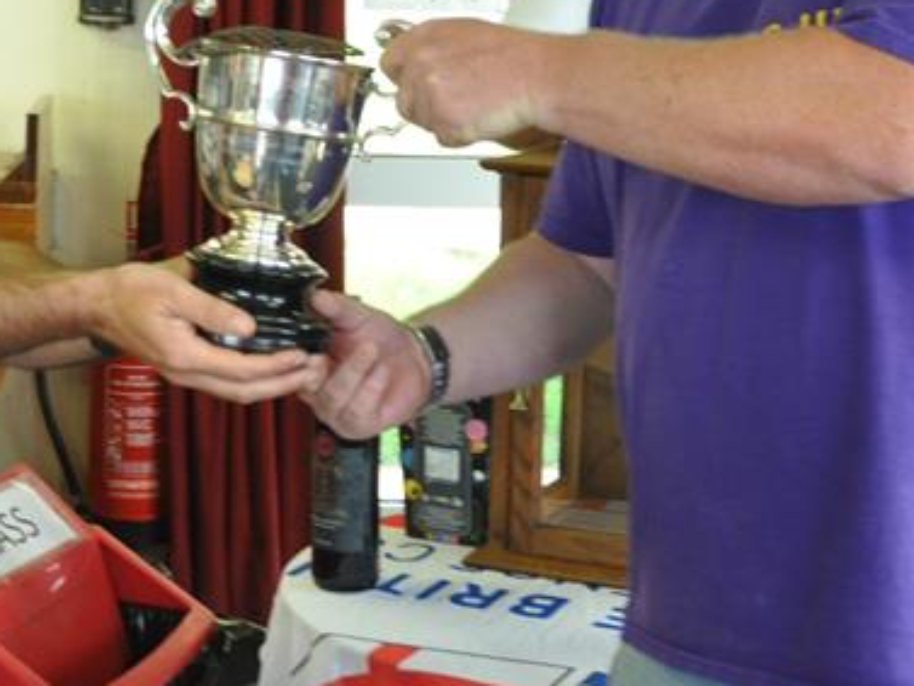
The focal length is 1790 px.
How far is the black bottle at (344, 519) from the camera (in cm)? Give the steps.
Opposite edges: (346, 438), (342, 593)
Actual size: about 20.7 cm
Apparent size = sqrt((346 - 342)^2 + (593 - 438)^2) = 155 px
Depth = focal length * actual size / apparent size = 1790 * 20.7 / 155 = 239.1 cm
